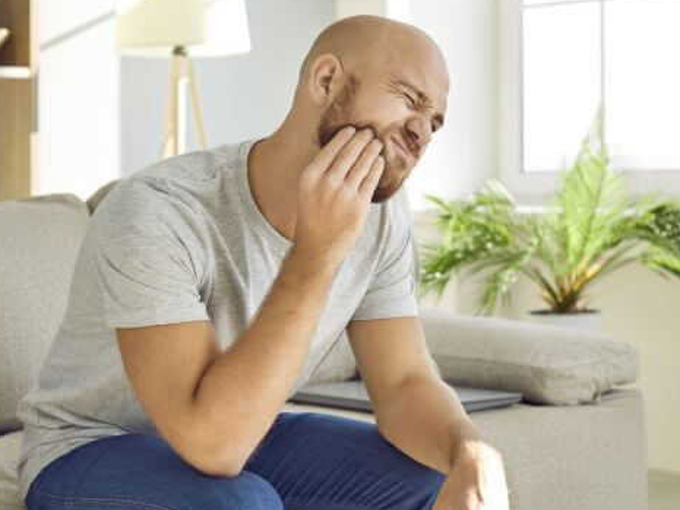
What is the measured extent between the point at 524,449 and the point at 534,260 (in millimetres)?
2055

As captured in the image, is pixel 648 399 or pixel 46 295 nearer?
pixel 46 295

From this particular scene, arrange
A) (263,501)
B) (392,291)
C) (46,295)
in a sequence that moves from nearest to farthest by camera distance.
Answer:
1. (263,501)
2. (392,291)
3. (46,295)

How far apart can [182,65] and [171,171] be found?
2161mm

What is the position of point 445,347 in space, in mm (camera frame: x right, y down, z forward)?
(200, 175, 2775)

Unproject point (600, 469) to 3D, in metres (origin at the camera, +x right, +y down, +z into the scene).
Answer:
(0.47, 0.39, 2.65)

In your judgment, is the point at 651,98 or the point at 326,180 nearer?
the point at 326,180

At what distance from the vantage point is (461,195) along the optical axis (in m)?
4.69

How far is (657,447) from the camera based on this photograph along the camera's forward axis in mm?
4270

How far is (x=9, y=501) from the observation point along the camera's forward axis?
1878mm

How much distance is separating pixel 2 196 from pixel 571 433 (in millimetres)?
1905

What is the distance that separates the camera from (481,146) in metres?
4.76

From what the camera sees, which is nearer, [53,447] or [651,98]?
[53,447]

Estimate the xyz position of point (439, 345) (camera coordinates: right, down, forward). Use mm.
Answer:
(190, 173, 2782)

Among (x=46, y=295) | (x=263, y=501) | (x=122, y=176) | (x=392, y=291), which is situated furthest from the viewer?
(x=122, y=176)

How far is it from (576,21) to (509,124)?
41 centimetres

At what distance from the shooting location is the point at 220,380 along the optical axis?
159 cm

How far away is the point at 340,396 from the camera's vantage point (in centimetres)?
256

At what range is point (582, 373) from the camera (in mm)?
2673

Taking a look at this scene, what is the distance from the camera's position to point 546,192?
465 centimetres

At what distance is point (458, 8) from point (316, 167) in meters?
3.08

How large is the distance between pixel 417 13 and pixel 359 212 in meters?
2.95

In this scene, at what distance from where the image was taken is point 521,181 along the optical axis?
4753 millimetres
